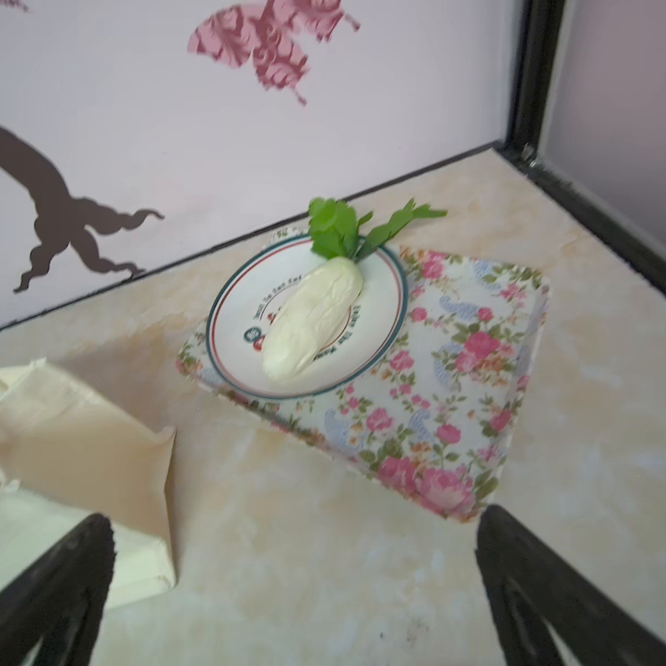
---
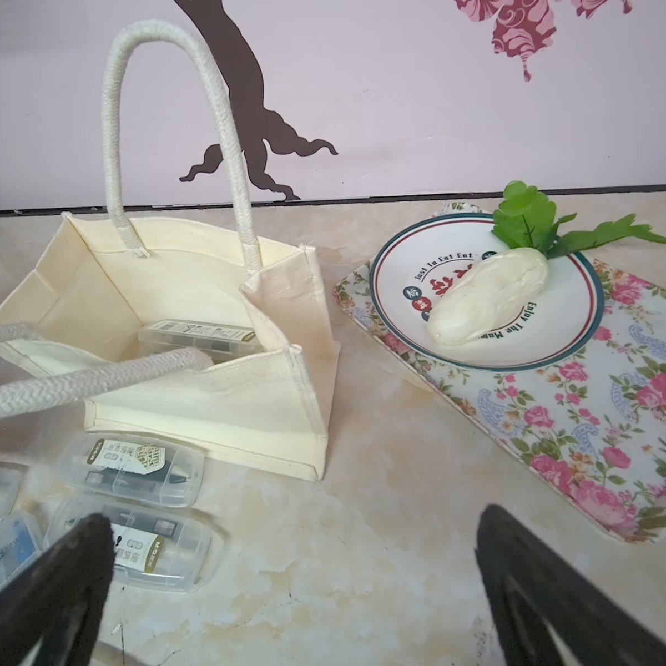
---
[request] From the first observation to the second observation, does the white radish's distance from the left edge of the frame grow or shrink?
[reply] Grow
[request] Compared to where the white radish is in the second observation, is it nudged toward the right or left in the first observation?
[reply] Left
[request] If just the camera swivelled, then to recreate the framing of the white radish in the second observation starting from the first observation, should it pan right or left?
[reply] Left
